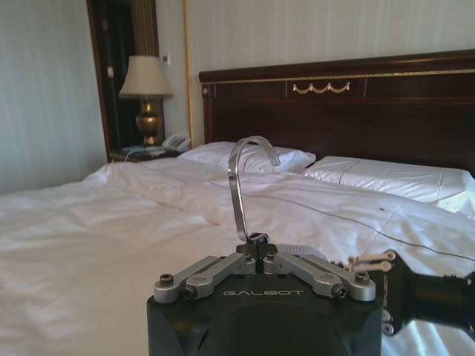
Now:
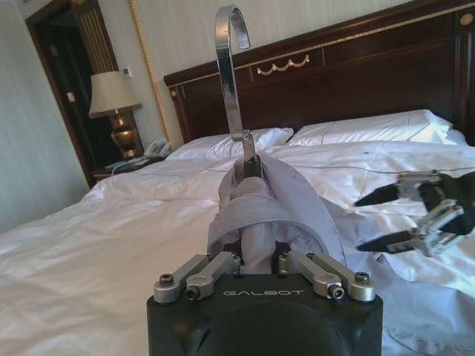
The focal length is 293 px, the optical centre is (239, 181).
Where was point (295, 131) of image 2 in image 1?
[317, 159]
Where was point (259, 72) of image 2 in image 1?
[294, 89]
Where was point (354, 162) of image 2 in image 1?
[365, 218]
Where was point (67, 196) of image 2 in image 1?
[85, 168]
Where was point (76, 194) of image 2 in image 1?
[92, 168]
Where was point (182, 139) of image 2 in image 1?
[203, 138]
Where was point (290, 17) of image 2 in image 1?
[340, 39]
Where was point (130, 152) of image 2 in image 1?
[151, 139]
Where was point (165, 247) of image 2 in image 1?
[132, 262]
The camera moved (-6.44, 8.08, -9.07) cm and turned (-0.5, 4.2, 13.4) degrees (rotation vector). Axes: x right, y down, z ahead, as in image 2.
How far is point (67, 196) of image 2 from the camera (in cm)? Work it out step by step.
Same point in image 1: (85, 168)
Lens distortion: small
Without the rotation = (85, 168) rotated by (0.5, -4.2, -13.4) degrees = (58, 205)
Parallax in x = 58 − 67 = -9 px, too small to triangulate
Estimated depth ≈ 342.7 cm
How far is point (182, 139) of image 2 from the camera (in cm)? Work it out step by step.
Same point in image 1: (203, 138)
Lens distortion: small
Without the rotation = (203, 138) rotated by (0.5, -4.2, -13.4) degrees = (172, 147)
Parallax in x = 172 − 182 = -10 px
Pixels from centre = 172 − 239 = -67 px
Depth = (focal length × move right − pixels from centre × move ahead) / parallax = (293 × (-6.44) − (-67) × (-9.07)) / (-10) = (-1886.92 − 607.69) / (-10) = -2494.61 / (-10) = 249.5 cm
